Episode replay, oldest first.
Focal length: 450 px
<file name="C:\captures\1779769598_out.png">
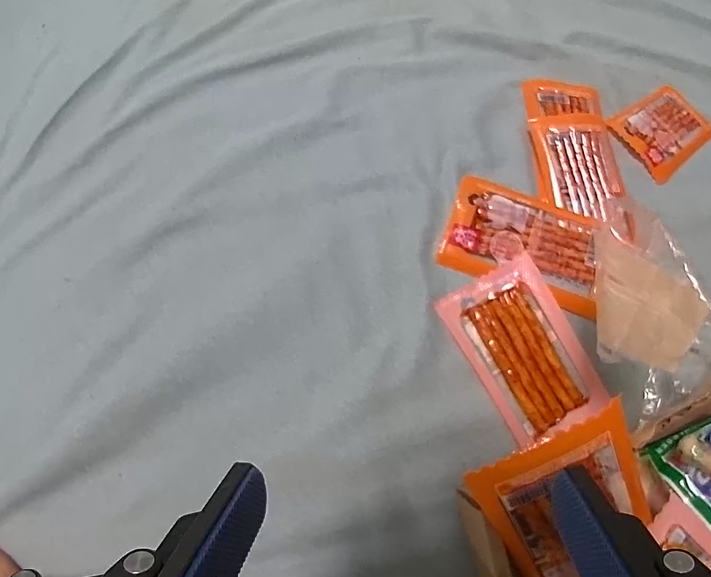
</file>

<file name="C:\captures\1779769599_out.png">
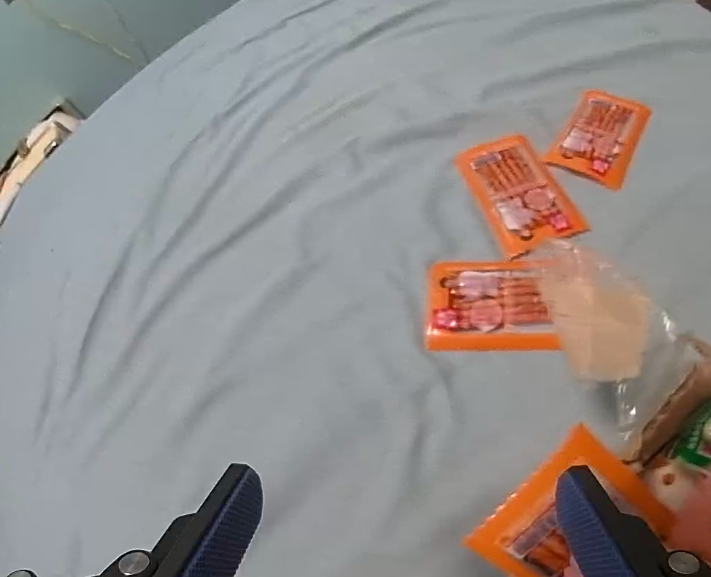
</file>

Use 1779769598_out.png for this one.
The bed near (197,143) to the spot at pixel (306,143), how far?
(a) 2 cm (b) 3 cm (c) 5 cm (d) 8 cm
d
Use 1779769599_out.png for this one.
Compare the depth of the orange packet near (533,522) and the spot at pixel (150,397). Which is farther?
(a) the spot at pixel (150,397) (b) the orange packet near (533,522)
a
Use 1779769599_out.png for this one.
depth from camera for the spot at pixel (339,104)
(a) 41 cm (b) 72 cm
a
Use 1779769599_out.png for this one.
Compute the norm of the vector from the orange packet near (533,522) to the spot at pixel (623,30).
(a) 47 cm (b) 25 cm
a
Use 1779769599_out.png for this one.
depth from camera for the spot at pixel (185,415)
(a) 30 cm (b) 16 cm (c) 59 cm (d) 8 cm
a
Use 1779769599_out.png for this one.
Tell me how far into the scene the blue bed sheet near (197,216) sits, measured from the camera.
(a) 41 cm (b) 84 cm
a
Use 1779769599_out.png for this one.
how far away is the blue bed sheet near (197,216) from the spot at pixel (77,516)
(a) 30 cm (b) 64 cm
a
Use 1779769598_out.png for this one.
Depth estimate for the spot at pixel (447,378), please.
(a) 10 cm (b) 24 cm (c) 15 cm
b
